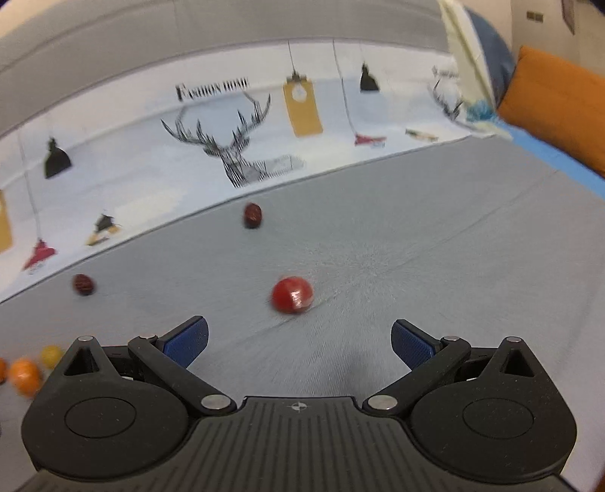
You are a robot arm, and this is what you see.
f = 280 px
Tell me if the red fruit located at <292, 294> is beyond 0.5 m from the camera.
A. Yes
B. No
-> B
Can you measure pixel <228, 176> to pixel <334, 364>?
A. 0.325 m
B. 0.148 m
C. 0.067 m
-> A
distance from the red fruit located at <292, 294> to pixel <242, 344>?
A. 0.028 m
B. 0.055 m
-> B
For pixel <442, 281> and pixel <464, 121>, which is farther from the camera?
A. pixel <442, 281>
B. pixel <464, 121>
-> B
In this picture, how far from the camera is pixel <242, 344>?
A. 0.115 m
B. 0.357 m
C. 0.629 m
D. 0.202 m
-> D
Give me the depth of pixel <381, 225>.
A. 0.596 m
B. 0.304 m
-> B
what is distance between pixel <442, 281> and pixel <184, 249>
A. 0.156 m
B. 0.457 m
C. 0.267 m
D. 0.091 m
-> C
